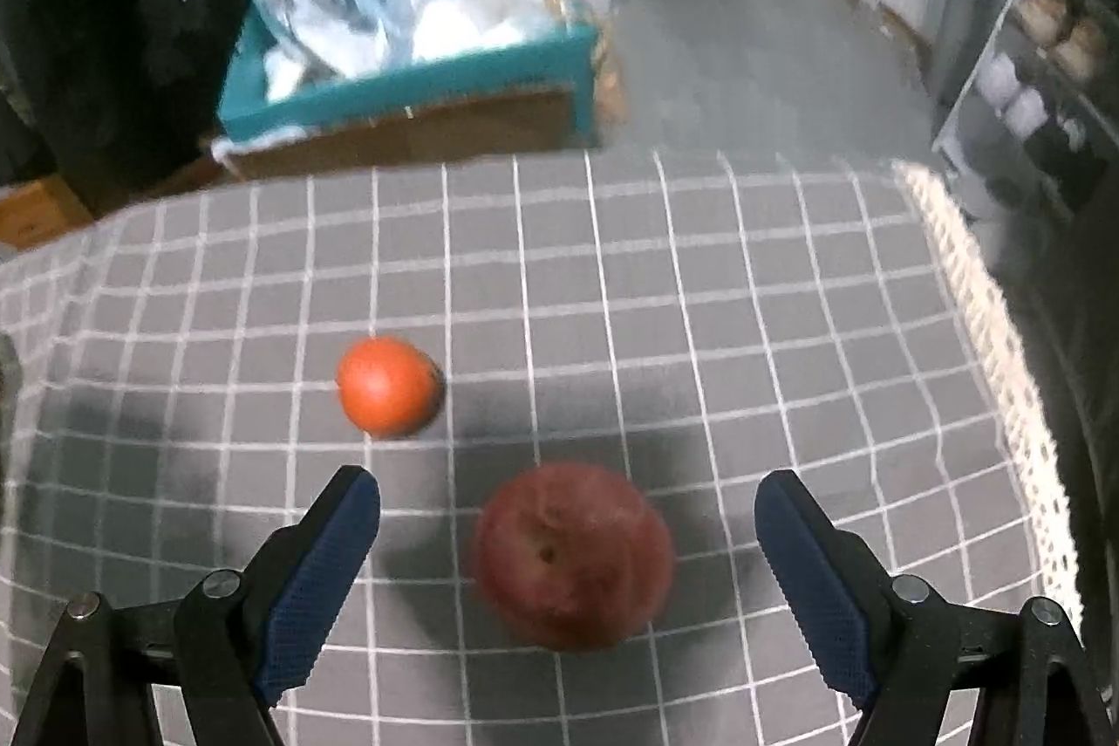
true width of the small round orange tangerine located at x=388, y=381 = 0.05 m
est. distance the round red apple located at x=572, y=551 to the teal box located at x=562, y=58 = 0.41 m
